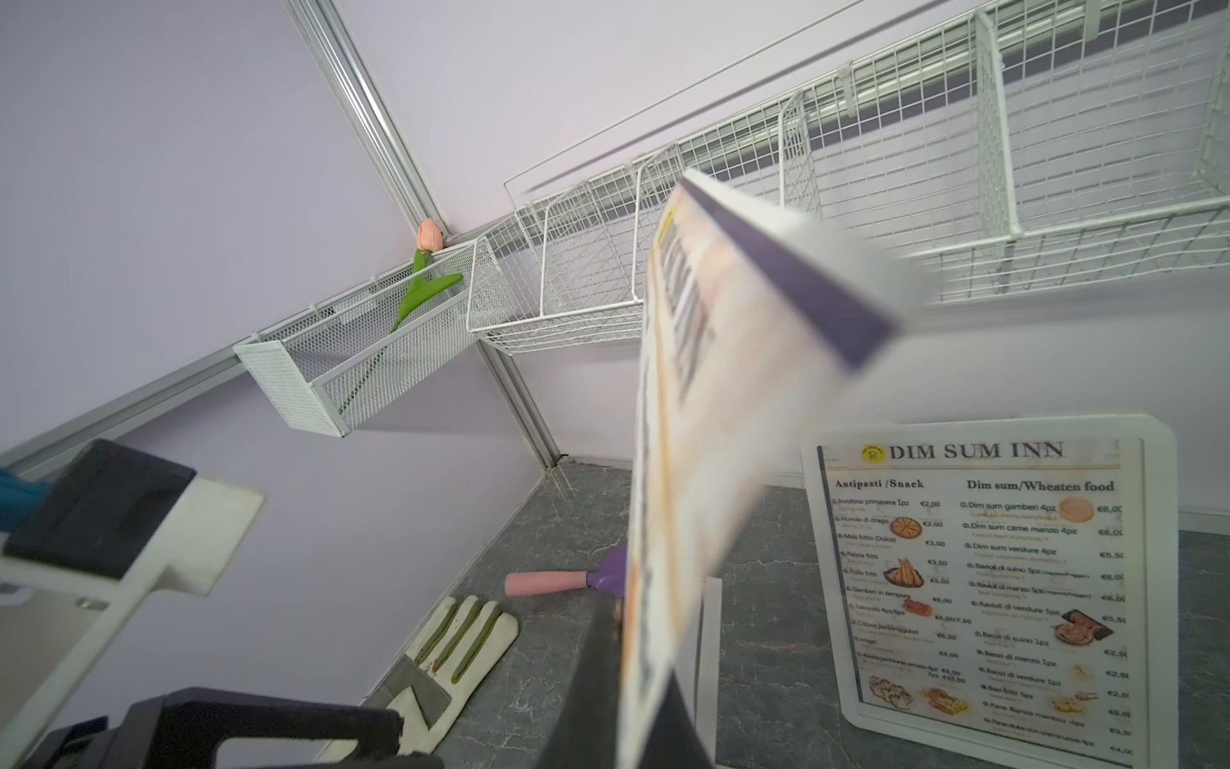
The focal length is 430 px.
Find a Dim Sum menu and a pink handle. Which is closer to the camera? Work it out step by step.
Dim Sum menu: pixel (975, 532), depth ≈ 25.3 cm
Pink handle: pixel (523, 583), depth ≈ 52.6 cm
Comparison: 25.3 < 52.6
Answer: Dim Sum menu
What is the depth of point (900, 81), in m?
0.323
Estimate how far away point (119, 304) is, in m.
0.414
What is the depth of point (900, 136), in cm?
35.3
